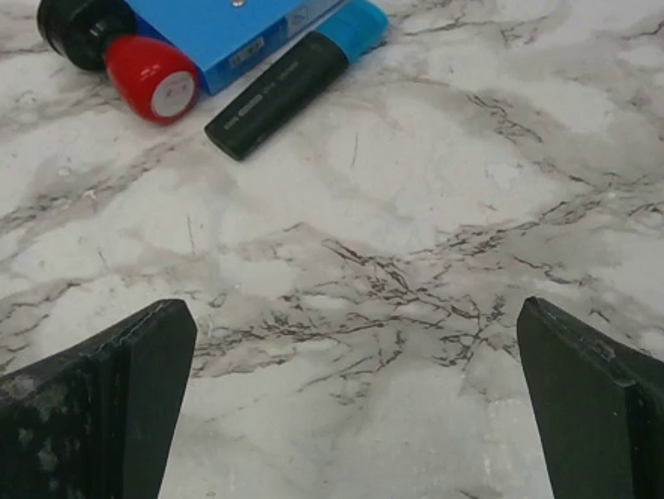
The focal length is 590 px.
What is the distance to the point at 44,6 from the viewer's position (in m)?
0.28

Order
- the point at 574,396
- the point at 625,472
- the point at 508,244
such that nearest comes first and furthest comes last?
the point at 625,472, the point at 574,396, the point at 508,244

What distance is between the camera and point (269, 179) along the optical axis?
0.27 m

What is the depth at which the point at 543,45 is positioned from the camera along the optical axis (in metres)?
0.29

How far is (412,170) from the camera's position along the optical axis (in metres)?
0.27

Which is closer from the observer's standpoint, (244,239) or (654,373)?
(654,373)

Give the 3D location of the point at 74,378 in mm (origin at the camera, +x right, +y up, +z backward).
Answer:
(-42, -21, -99)

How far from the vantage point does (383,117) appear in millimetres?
281

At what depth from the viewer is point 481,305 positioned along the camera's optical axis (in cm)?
23.6

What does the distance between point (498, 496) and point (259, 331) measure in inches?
4.27

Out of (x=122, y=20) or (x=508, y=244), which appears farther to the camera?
(x=122, y=20)

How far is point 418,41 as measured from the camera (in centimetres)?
30.1

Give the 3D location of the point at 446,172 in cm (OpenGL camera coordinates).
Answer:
(5.2, 3.5, -26.5)

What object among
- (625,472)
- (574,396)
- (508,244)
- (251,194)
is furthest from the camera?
(251,194)

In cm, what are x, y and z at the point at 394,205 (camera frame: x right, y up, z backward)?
(2.8, 2.0, -26.0)

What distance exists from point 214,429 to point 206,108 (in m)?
0.15

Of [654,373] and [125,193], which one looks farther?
[125,193]

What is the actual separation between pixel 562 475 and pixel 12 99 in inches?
11.97

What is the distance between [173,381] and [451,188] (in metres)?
0.16

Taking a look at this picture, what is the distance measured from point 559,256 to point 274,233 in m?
0.12

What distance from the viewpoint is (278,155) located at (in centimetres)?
27.6

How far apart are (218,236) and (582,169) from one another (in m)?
0.17

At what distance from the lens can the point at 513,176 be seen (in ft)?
0.86
